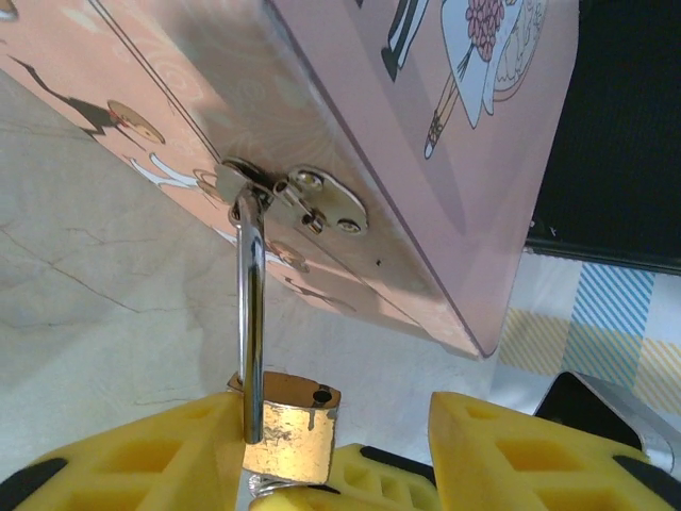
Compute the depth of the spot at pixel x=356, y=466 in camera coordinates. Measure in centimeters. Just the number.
13.6
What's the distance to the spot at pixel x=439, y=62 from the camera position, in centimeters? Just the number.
8.9
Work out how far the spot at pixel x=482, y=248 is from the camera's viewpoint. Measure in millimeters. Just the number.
134
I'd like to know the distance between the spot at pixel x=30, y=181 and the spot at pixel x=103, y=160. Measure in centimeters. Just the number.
1.9
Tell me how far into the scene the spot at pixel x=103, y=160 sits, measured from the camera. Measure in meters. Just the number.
0.117
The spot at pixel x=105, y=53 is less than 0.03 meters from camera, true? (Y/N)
N.
